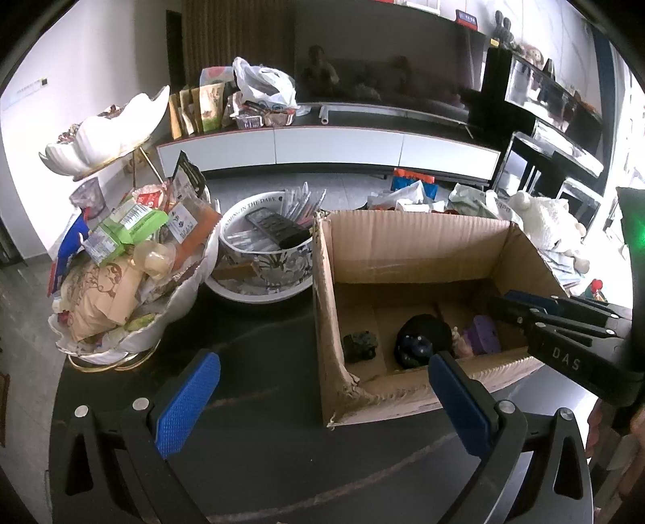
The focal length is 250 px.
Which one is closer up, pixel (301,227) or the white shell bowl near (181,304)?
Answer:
The white shell bowl near (181,304) is closer.
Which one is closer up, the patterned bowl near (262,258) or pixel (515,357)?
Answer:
Pixel (515,357) is closer.
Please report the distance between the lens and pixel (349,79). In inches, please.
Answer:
Approximately 41 in.
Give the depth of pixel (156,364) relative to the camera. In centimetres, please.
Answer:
I'd say 25 cm.
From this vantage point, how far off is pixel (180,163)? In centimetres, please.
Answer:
Maybe 28 cm.
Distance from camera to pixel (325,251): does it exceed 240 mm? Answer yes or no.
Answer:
no
